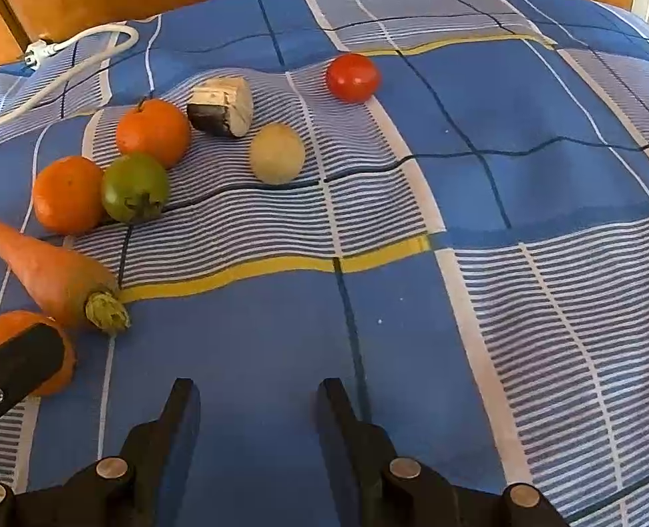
Input: depth from camera for point <312, 217>
Output: about 6.7 inches
Input: Estimate depth: point <244, 182>.
Output: about 7.3 inches
Input: Distance, point <244, 182> to point <143, 6>?
Output: about 11.3 inches
Input: How far is point <435, 421> from point <376, 477>?
Output: about 1.8 inches
Input: Could you work out the distance between point <312, 217> and point <379, 143>?
Output: about 2.1 inches
